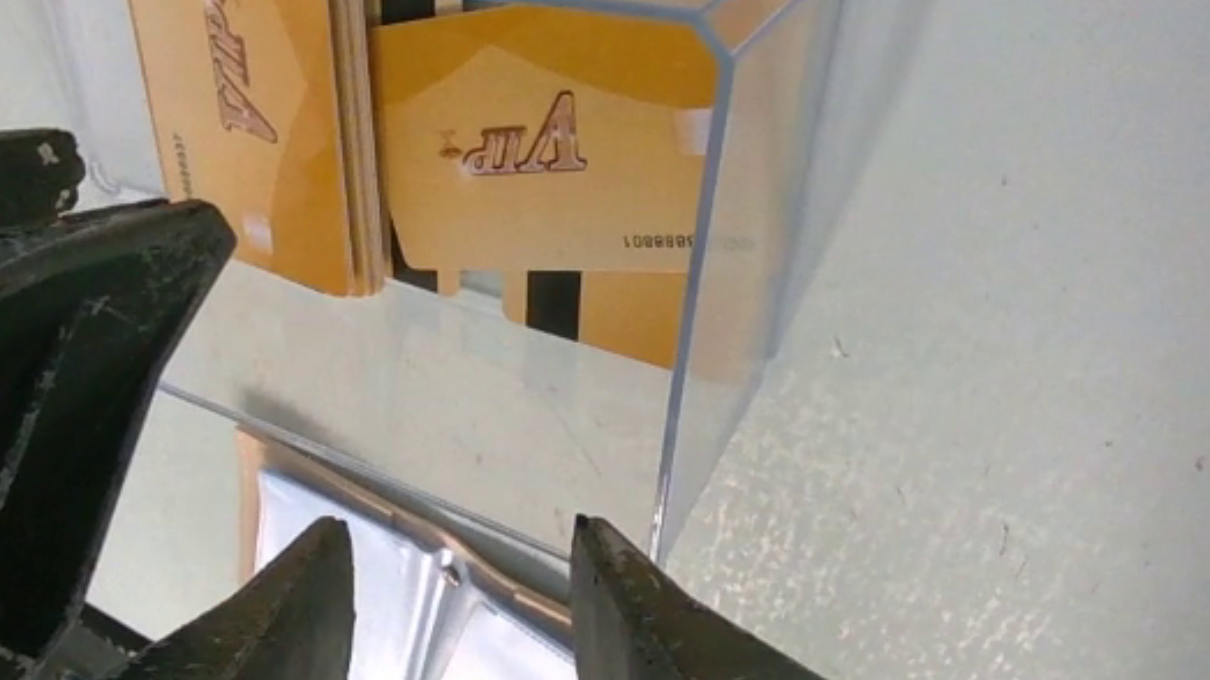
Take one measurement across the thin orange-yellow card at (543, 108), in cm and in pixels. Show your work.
Physical size ≈ 5.2 cm
Opposite edges: (542, 270), (545, 11)
Size in pixels = sqrt((545 - 542)^2 + (270 - 11)^2) = 259 px
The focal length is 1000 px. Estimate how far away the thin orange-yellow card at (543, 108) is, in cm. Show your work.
Distance = focal length * physical size / size in pixels = 1000 * 5.2 / 259 = 20.1 cm
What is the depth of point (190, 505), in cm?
36.0
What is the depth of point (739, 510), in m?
0.229
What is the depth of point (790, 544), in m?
0.227
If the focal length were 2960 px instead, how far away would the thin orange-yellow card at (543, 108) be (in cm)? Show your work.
Distance = focal length * physical size / size in pixels = 2960 * 5.2 / 259 = 59.4 cm
